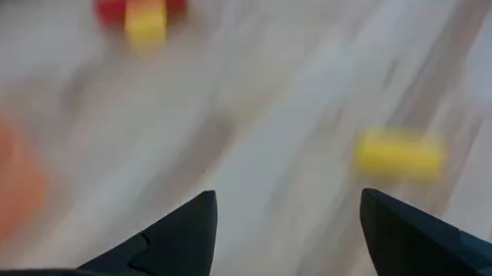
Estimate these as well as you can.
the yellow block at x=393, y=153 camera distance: 27.4 centimetres
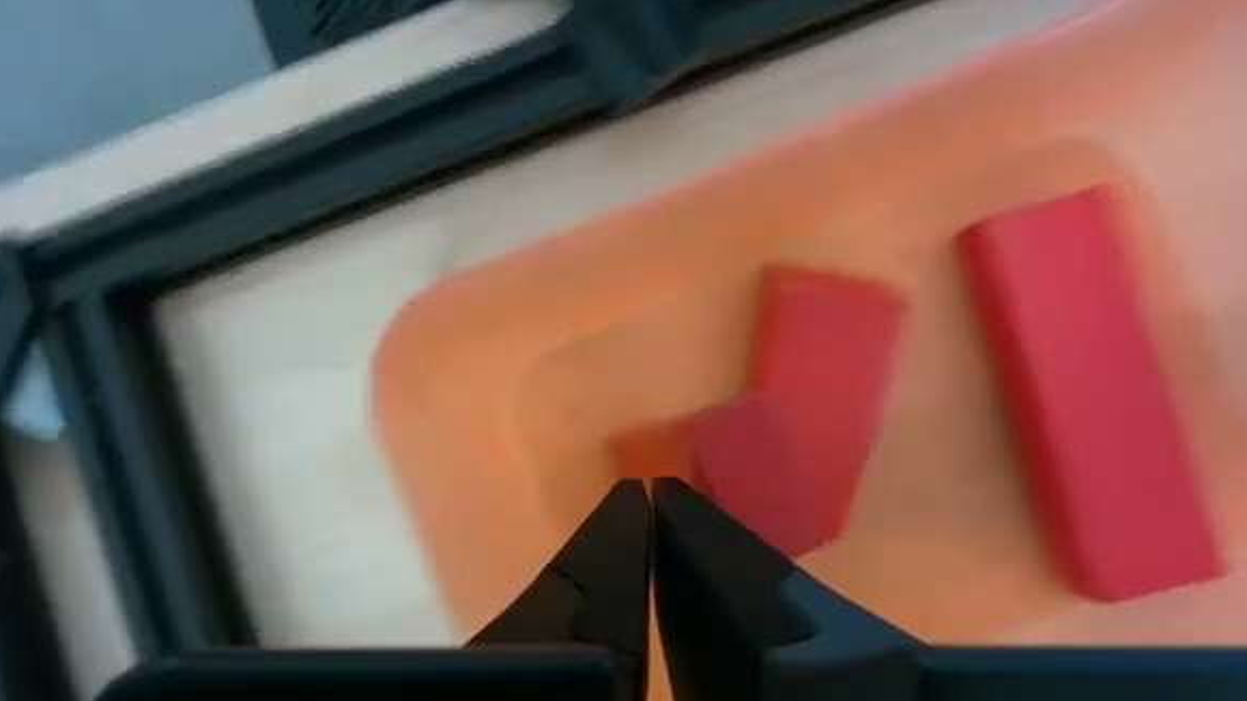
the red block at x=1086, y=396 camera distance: 15.4 centimetres
